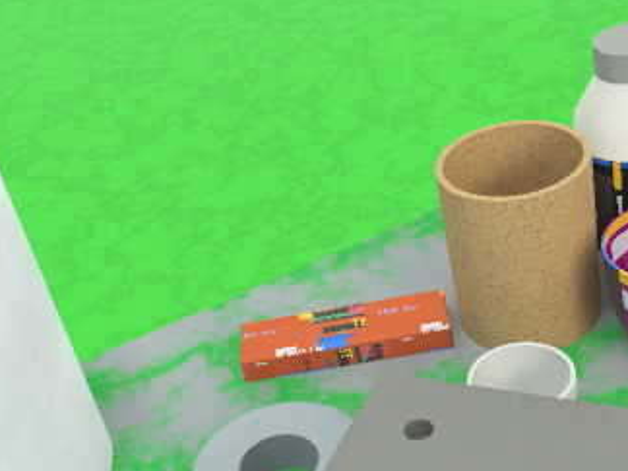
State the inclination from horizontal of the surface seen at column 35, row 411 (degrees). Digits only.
90
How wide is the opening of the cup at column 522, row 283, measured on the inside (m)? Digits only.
0.057
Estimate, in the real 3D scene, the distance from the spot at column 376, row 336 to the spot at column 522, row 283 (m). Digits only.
0.070
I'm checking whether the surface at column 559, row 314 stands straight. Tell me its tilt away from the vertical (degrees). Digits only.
1
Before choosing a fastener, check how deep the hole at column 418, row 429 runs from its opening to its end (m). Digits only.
0.008
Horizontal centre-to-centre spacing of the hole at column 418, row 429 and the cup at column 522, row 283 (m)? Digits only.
0.136
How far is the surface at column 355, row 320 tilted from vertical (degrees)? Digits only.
90
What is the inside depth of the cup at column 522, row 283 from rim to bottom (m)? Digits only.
0.075
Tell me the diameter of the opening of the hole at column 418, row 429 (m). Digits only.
0.010
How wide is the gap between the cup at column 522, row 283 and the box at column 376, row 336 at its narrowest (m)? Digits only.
0.005
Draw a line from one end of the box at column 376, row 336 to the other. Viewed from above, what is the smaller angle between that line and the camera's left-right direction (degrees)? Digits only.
1
